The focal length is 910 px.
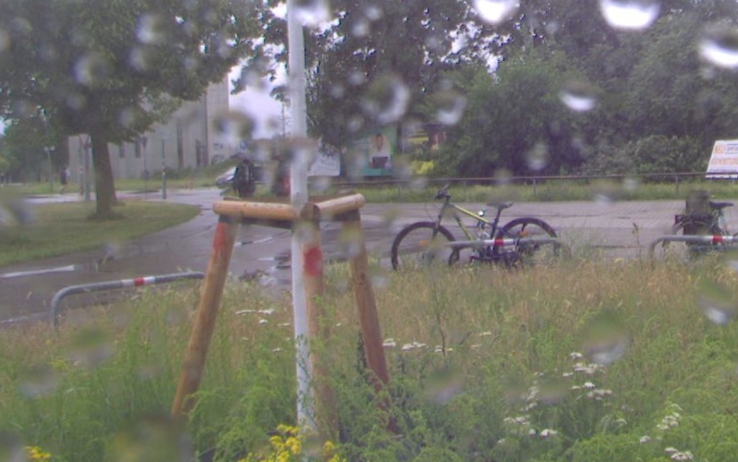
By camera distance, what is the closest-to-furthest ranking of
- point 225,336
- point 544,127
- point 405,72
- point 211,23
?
point 225,336 < point 211,23 < point 544,127 < point 405,72

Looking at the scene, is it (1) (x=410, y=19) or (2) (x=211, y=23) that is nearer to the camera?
(2) (x=211, y=23)

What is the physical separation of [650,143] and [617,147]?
306cm

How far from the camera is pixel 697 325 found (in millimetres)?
5789

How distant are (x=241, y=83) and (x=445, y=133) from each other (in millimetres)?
11321

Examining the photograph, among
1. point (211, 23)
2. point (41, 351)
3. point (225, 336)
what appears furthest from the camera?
point (211, 23)

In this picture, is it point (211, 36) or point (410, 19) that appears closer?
point (211, 36)

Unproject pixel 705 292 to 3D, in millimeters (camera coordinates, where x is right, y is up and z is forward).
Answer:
(2547, -465, 6613)

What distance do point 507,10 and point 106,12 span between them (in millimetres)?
50973

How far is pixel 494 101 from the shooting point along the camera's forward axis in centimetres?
4097

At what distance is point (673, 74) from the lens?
40.1 metres

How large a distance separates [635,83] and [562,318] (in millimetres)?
41011

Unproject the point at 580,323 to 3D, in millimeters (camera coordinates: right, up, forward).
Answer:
(1500, -641, 6324)

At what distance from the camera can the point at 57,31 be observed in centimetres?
1711

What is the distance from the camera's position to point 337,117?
51.2 m

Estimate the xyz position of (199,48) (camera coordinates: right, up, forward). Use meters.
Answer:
(-5.12, 5.47, 29.30)

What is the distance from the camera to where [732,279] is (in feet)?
24.2

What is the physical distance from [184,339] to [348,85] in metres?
43.4

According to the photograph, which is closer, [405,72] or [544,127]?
[544,127]

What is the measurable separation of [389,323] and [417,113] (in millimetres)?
42135

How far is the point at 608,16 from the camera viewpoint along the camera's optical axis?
174 feet

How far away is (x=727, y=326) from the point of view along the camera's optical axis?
5760mm

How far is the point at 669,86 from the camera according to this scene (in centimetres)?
4195
